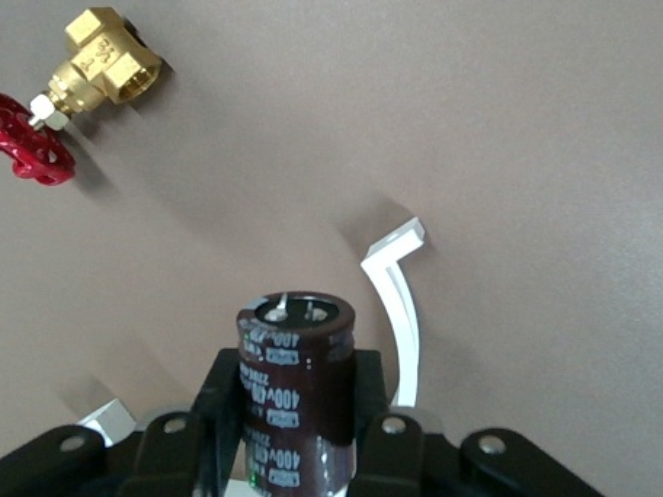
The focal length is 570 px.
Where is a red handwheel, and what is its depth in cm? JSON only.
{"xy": [6, 131], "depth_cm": 22.2}
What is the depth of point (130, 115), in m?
0.26
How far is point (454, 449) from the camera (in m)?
0.12
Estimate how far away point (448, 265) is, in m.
0.24
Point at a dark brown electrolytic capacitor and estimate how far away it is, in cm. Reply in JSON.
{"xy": [295, 394], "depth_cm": 13.2}
